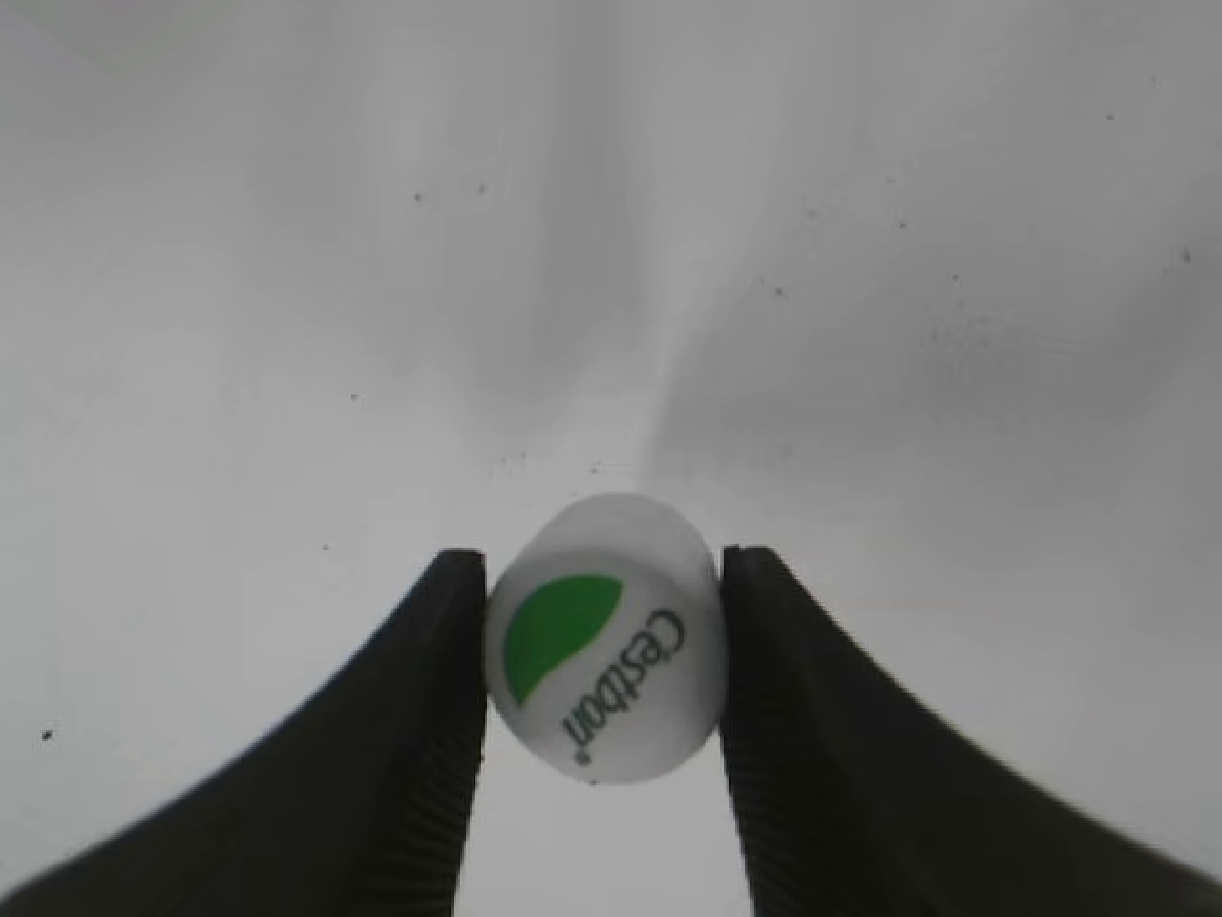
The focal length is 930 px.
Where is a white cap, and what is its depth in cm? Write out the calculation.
Location: (606, 637)
Opposite edges: (607, 495), (607, 784)
Apparent size = 784 − 495 = 289 px
True size ≈ 3.6 cm
Distance = focal length × true size ÷ apparent size = 930 × 3.6 ÷ 289 = 11.6 cm
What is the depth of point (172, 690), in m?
0.159
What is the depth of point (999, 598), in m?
0.157
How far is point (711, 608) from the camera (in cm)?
11.2
